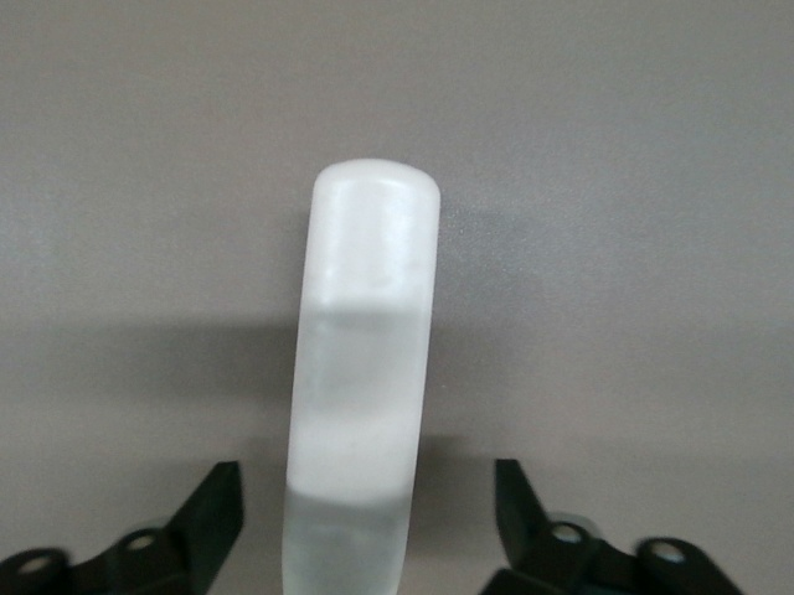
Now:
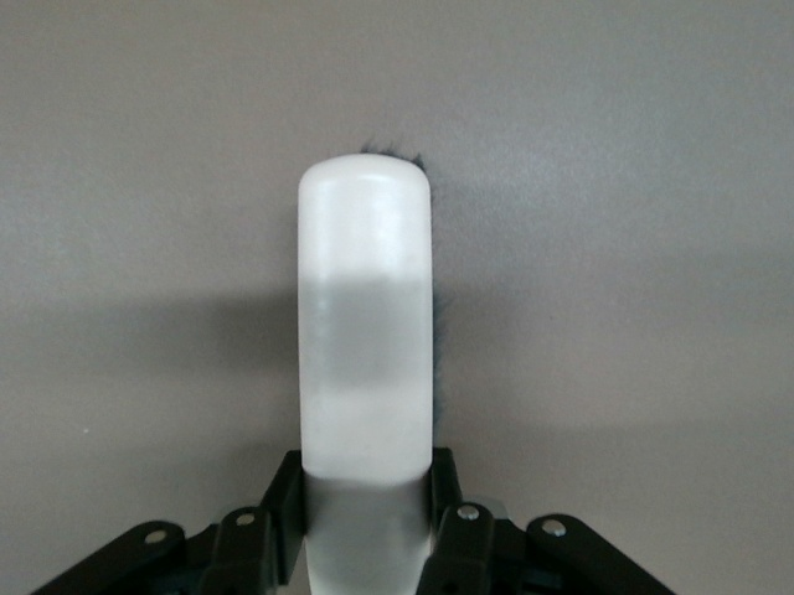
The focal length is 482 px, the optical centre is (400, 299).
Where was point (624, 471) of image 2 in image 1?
[426, 535]
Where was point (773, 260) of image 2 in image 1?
[576, 343]
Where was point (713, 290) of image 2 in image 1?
[520, 366]
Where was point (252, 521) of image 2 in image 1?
on the gripper
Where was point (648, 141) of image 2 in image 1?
[467, 223]
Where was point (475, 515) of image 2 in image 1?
on the gripper
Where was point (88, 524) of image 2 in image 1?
out of view
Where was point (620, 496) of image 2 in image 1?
[422, 559]
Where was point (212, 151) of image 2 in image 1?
[63, 190]
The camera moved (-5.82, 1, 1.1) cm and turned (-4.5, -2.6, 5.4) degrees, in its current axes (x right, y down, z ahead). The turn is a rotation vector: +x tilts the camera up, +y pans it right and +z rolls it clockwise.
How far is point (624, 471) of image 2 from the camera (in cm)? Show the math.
Match in image 1: (426, 535)
Lens distortion: small
Corrected for the turn = (426, 535) rotated by (4.5, 2.6, -5.4) degrees = (466, 486)
Disparity in x = 466 - 624 = -158 px
Pixels from centre = 466 - 400 = 66 px
Depth = (focal length * move right - pixels from centre * move ahead) / disparity = (482 * (-5.82) - 66 * 1.1) / (-158) = (-2805.24 - 72.6) / (-158) = -2877.84 / (-158) = 18.2 cm
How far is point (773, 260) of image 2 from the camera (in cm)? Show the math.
Match in image 1: (576, 343)
Lens distortion: small
Corrected for the turn = (576, 343) rotated by (4.5, 2.6, -5.4) degrees = (602, 287)
Disparity in x = 602 - 773 = -171 px
Pixels from centre = 602 - 400 = 202 px
Depth = (focal length * move right - pixels from centre * move ahead) / disparity = (482 * (-5.82) - 202 * 1.1) / (-171) = (-2805.24 - 222.2) / (-171) = -3027.44 / (-171) = 17.7 cm
